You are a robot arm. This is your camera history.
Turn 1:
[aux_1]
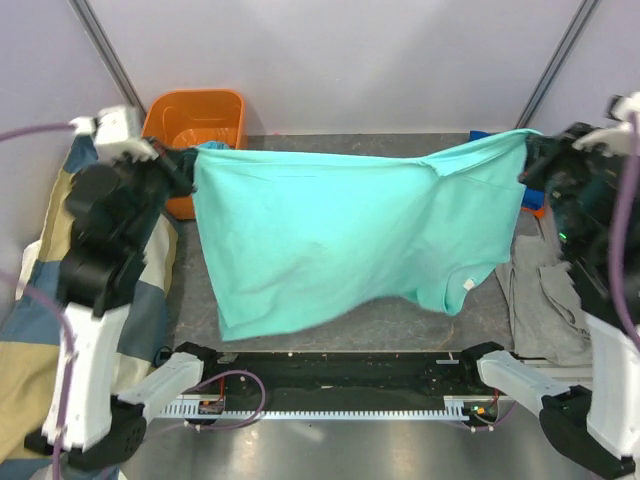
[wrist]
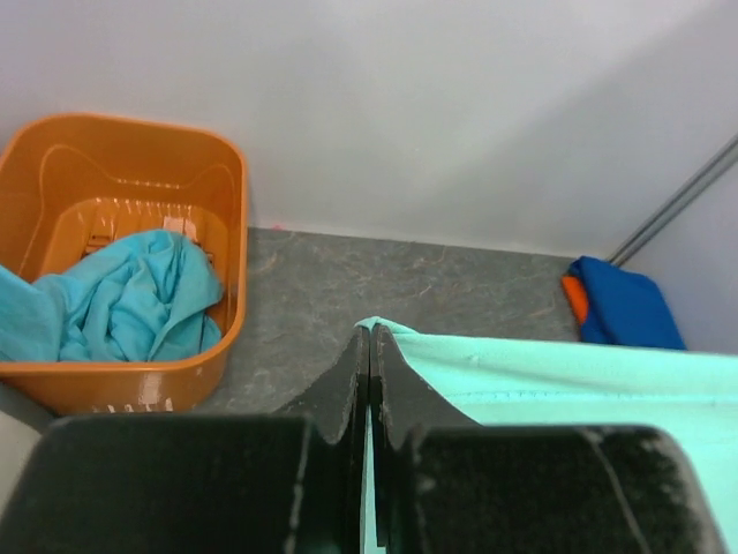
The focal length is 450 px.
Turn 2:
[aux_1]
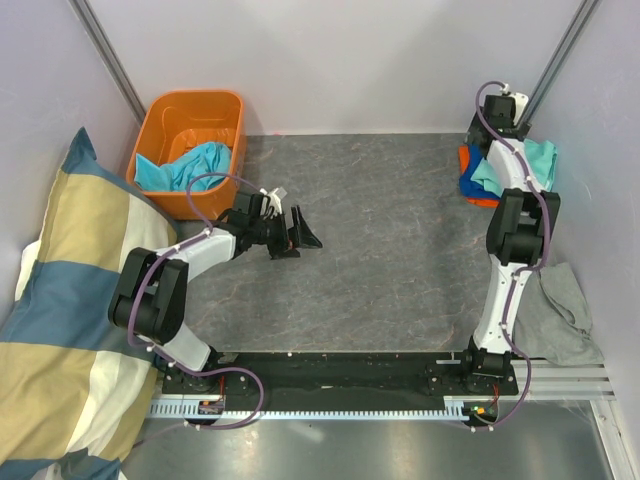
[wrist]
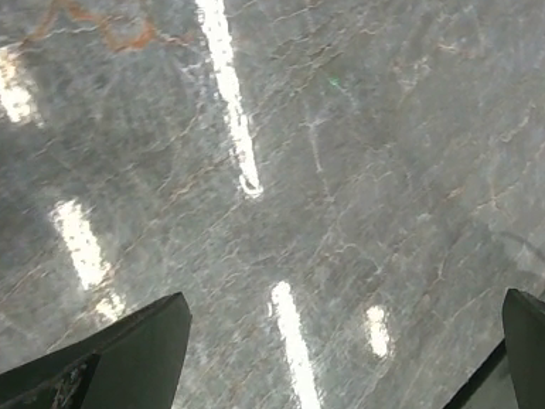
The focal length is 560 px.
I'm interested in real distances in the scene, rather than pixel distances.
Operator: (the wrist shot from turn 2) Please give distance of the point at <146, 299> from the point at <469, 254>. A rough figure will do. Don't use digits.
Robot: Twenty-three centimetres.
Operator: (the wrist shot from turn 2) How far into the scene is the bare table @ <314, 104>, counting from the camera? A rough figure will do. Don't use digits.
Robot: Twenty-three centimetres.
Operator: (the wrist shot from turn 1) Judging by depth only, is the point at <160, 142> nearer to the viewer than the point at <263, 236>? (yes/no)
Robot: Yes.
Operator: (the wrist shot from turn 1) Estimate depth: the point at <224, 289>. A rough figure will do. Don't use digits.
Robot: Sixty-four centimetres.
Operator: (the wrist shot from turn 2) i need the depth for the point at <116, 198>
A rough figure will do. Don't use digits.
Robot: Eighteen centimetres.
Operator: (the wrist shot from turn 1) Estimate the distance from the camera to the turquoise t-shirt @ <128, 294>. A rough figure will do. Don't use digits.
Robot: Fifty-four centimetres.
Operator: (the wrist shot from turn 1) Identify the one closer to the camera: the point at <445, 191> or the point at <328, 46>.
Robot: The point at <328, 46>.
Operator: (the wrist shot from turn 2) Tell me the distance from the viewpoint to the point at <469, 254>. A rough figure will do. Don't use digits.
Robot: Thirty-five centimetres.
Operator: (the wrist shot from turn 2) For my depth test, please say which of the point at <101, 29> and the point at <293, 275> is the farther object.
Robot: The point at <293, 275>.
